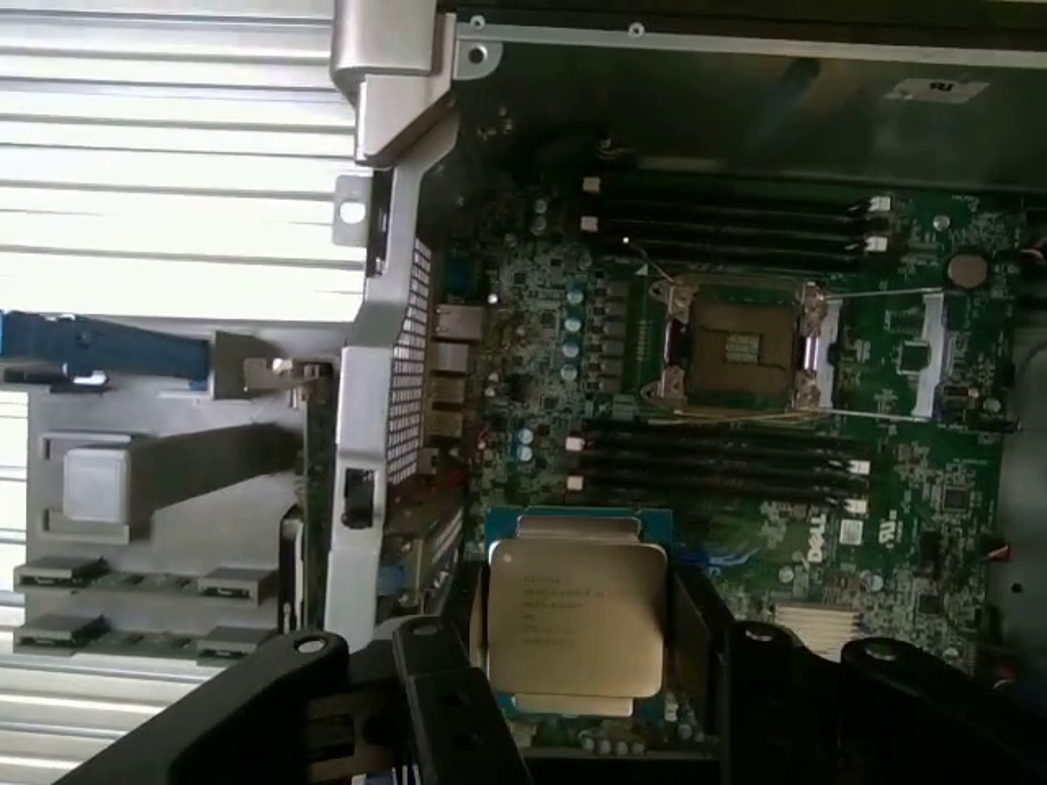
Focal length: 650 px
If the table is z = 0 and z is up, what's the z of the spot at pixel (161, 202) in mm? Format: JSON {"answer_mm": 0}
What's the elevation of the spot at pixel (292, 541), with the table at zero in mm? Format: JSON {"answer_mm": 69}
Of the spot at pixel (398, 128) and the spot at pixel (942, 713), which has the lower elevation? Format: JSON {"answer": "spot at pixel (398, 128)"}
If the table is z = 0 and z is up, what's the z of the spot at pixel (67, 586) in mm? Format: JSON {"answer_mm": 25}
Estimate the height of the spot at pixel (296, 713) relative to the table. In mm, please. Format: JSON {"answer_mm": 277}
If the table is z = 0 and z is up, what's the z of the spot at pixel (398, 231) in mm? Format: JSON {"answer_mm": 146}
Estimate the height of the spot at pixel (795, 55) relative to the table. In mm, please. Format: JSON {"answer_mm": 158}
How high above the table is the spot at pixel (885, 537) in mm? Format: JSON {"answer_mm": 0}
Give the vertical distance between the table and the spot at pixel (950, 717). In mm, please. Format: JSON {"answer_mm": 279}
